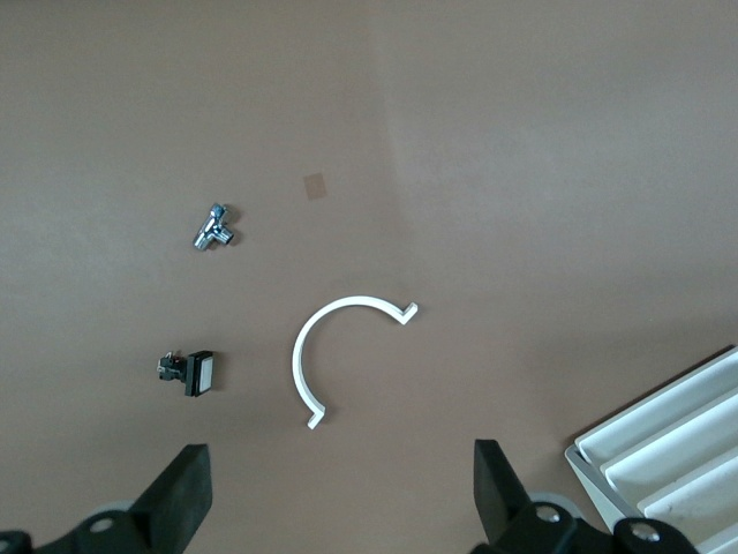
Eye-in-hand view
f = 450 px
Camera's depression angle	88°
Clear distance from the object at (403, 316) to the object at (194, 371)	9.9 cm
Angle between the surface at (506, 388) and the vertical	90°
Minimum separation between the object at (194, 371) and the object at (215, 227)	12.3 cm
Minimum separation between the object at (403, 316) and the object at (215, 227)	13.6 cm
